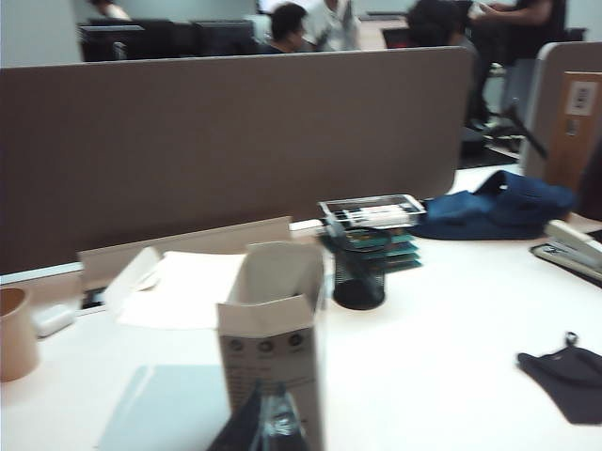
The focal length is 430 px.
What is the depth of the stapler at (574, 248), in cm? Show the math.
True size: about 6.2 cm
Endpoints: (566, 267), (581, 233)
Apparent size = sqrt((581 - 566)^2 + (267 - 233)^2) = 37 px
Depth = focal length * true size / apparent size = 430 * 6.2 / 37 = 72.1 cm
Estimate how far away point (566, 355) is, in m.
0.522
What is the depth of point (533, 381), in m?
0.488
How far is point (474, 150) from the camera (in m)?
1.351
